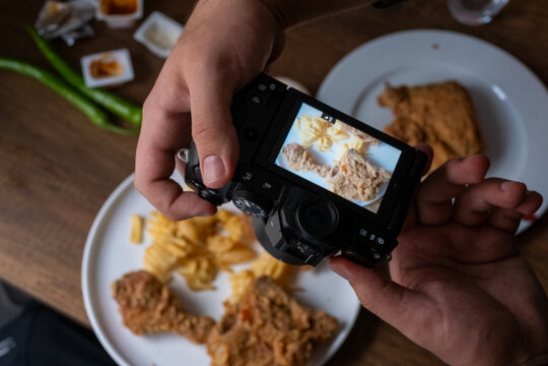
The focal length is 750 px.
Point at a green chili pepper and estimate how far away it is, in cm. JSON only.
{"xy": [80, 84], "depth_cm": 60.2}
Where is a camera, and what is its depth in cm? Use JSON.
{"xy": [314, 177], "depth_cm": 44.3}
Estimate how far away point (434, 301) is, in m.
0.459
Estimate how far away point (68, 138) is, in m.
0.595
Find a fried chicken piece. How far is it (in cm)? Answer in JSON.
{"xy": [434, 119], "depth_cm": 57.5}
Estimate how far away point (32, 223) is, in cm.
57.7
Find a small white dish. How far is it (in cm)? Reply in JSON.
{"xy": [108, 57], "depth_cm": 60.9}
